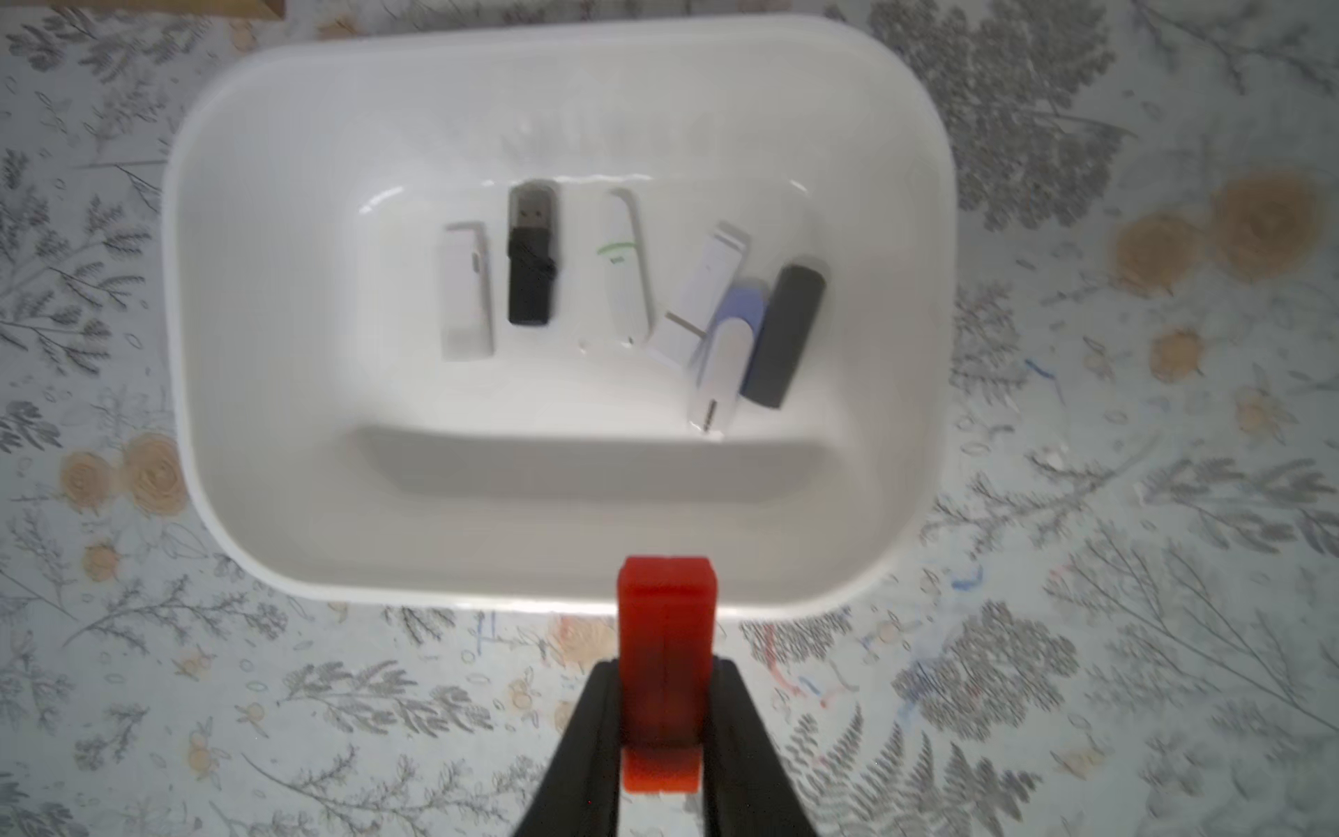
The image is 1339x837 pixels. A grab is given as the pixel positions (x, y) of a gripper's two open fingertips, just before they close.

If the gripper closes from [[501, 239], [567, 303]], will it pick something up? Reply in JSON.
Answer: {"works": false, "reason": "slips"}

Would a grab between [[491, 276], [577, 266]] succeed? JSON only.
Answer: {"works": true}

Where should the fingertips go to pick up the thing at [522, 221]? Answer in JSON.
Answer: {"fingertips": [[488, 266], [580, 255]]}

